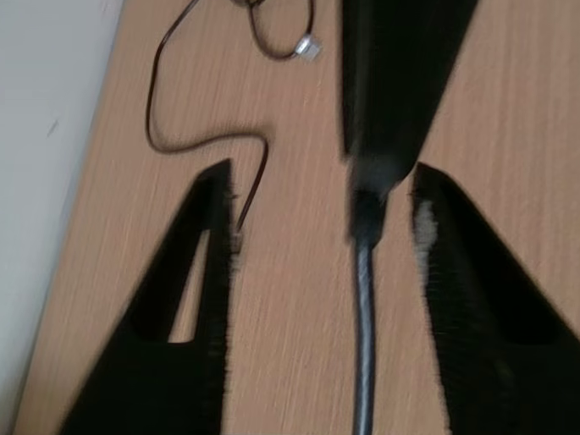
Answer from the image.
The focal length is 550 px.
Work out how much farther the surface at (45, 183) lies from the camera than the surface at (283, 171) does. Answer in cm.

The distance from the camera to the surface at (45, 183) minus the distance to the surface at (283, 171) comes out to 7.9 centimeters.

How far from the camera would you say the surface at (294, 282) is (cm)?

The surface at (294, 282) has a depth from the camera of 33.9 centimeters.

Estimate how far from the lens the surface at (315, 382) is. Answer in cm.

The surface at (315, 382) sits 31.3 centimeters from the camera.

What is the Euclidean distance between the surface at (283, 171) and the surface at (52, 393) (cm)?

The real-world distance between the surface at (283, 171) and the surface at (52, 393) is approximately 25.7 centimeters.

Kindly provide the distance between the surface at (4, 98) and the surface at (294, 282). Answer in cm.

The real-world distance between the surface at (4, 98) and the surface at (294, 282) is approximately 26.4 centimeters.

